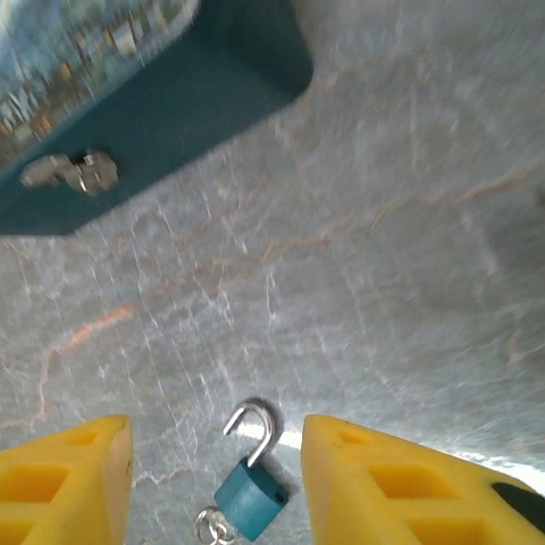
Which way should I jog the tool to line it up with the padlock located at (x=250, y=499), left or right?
The answer is right.
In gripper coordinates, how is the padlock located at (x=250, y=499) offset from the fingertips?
Move the gripper 0.013 m right, 0.089 m down and 0.051 m forward.
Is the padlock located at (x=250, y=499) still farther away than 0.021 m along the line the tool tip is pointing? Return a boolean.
True
